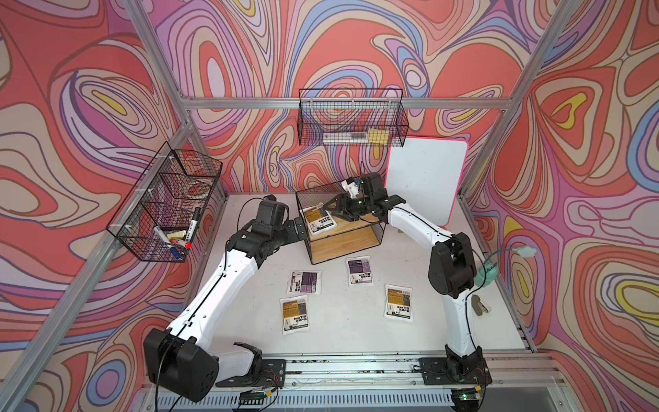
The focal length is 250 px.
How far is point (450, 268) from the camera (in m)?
0.557
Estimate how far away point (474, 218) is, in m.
1.187
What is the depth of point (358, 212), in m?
0.826
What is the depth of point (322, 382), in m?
0.738
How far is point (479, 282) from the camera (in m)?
0.900
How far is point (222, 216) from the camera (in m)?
1.141
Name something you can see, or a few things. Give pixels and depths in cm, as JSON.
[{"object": "yellow sponge in basket", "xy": [383, 136], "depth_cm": 92.6}, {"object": "metal base rail", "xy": [315, 381], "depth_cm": 74.0}, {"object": "white eraser in basket", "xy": [351, 137], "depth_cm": 84.4}]
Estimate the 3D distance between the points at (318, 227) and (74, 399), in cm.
70.1
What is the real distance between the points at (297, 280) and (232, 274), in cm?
47.2
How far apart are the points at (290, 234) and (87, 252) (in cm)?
46.8
